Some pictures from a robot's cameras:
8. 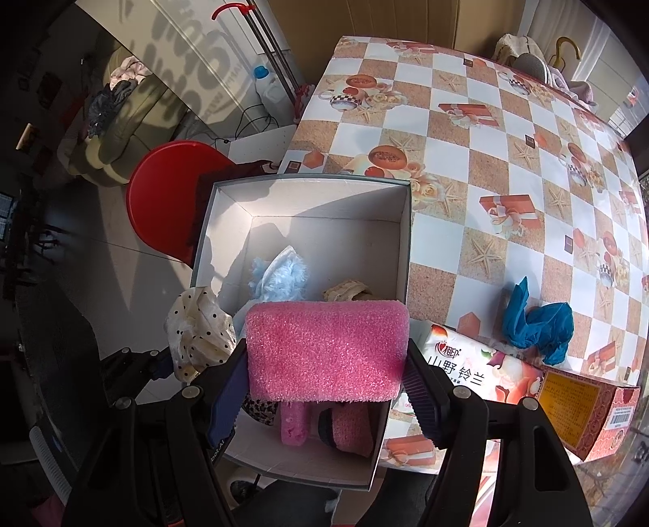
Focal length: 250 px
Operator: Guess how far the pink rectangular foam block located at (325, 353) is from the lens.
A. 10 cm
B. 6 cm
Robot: A
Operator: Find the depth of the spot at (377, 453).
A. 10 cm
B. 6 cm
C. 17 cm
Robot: C
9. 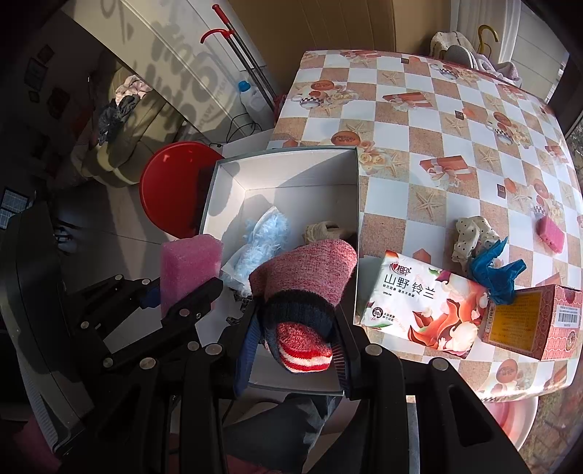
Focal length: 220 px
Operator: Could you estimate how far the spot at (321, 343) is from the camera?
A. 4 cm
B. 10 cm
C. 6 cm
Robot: B
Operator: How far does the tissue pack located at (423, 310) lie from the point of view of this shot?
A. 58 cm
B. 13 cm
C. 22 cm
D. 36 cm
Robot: C
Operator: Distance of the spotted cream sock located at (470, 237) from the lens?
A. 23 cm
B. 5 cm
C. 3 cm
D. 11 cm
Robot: A
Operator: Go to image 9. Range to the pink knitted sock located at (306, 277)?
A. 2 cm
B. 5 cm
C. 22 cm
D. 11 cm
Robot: D
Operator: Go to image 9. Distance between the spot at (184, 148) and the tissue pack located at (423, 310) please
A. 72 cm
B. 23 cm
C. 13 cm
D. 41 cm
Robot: A
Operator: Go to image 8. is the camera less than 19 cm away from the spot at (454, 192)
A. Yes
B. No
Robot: B
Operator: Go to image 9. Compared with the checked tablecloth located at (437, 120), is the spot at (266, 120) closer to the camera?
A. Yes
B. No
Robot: B
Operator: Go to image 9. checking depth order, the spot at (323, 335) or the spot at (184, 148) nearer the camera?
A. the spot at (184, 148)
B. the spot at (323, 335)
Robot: B
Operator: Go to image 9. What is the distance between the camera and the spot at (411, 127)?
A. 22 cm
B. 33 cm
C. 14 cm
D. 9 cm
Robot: B
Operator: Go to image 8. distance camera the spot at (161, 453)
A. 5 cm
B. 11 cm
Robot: A
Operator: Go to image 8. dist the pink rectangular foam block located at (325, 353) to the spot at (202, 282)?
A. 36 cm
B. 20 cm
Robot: B
